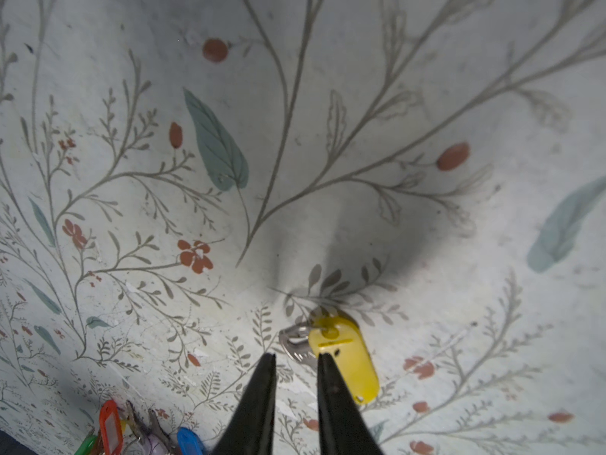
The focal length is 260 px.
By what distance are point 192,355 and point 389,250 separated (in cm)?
13.5

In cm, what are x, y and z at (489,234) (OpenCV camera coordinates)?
(5.3, 0.2, 7.4)

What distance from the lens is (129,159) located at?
0.323 ft

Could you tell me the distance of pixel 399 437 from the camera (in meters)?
0.132

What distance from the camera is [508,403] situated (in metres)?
0.102

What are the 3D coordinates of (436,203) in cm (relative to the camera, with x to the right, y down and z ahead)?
(3.8, -0.7, 7.4)

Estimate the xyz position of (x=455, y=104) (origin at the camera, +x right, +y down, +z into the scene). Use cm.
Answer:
(3.7, -2.8, 6.2)

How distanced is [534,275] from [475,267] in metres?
0.015

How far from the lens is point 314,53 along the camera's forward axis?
0.065 m

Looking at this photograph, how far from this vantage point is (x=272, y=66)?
6.9 cm

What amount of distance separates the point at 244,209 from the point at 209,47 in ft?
0.158

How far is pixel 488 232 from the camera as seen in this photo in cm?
7.4

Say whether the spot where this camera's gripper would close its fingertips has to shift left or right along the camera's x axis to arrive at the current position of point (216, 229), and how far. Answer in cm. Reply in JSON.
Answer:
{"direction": "left", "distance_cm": 3.2}

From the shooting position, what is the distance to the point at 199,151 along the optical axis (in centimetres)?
8.8

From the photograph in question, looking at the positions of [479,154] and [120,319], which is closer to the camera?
[479,154]

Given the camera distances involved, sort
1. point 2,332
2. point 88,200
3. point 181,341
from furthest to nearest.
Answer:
point 2,332
point 181,341
point 88,200

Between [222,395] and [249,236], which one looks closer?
[249,236]

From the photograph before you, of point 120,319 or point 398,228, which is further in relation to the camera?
point 120,319

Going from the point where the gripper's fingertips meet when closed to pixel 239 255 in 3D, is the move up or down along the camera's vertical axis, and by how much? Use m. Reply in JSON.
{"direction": "up", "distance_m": 0.038}

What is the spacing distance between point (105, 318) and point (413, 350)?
18.5 centimetres

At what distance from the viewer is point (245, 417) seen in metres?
0.066

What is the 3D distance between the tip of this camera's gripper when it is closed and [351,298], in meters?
0.032

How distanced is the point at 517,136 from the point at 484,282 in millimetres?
42

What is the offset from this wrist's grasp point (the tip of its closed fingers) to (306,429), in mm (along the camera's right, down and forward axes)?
(5, 65, 61)

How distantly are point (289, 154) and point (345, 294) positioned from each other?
0.054 meters

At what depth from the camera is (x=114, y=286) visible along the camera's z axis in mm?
144

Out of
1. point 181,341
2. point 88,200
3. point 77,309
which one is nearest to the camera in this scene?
point 88,200
